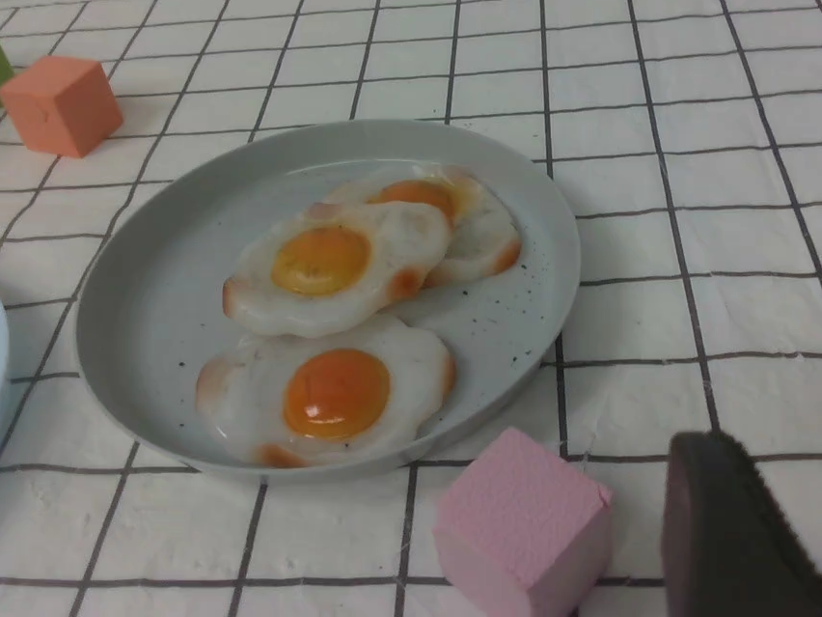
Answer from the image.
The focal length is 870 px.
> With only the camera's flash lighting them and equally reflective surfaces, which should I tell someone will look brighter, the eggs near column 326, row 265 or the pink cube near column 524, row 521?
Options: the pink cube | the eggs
the pink cube
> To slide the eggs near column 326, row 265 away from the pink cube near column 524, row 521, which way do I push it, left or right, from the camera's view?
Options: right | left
left
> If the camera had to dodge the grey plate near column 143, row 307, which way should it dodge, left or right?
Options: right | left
right
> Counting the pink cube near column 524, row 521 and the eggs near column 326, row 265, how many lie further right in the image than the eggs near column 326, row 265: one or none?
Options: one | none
one
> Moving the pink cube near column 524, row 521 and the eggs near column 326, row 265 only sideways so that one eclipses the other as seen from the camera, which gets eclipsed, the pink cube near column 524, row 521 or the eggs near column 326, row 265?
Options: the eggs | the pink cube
the eggs
